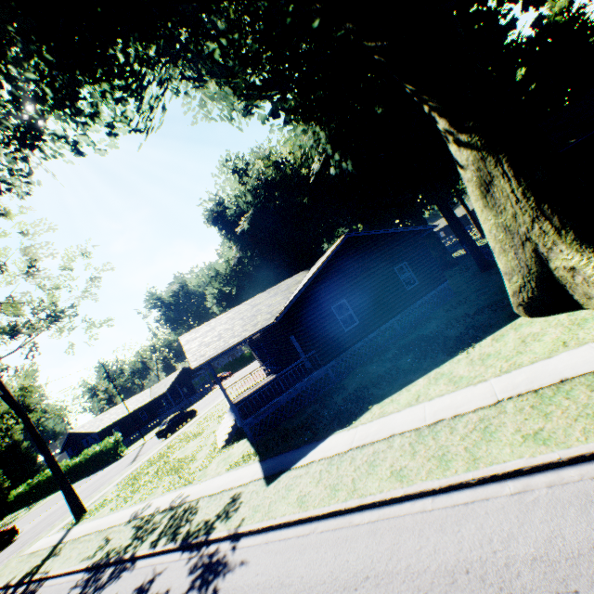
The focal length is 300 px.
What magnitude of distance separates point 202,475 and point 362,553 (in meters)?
10.8

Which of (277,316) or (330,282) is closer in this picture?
(277,316)

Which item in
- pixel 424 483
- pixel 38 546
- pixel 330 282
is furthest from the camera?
pixel 38 546

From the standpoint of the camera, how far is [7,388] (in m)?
19.2

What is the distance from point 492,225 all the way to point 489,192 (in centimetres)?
110

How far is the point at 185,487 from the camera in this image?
13.2m

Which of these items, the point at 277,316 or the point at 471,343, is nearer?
the point at 471,343

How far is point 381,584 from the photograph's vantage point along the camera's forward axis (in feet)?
14.7

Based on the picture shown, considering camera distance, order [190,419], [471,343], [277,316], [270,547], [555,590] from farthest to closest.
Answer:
1. [190,419]
2. [277,316]
3. [471,343]
4. [270,547]
5. [555,590]

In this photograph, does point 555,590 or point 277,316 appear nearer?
point 555,590

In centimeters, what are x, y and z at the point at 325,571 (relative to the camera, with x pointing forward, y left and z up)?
(526, -50, -486)

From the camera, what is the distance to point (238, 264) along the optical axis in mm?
31000

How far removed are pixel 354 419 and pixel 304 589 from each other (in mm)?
5626

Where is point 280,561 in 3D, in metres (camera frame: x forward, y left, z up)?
(6.05, 0.33, -5.40)

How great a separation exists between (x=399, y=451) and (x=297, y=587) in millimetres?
3364

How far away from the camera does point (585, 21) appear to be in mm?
43188

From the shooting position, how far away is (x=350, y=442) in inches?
346

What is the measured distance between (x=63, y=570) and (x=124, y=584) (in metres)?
6.23

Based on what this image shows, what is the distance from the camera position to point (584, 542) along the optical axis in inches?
142

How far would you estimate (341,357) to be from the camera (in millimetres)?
16078

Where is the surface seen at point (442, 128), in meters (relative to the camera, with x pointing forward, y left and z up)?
(10.39, -5.08, 5.89)

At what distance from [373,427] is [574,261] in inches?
284

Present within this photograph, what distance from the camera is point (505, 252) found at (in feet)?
32.8
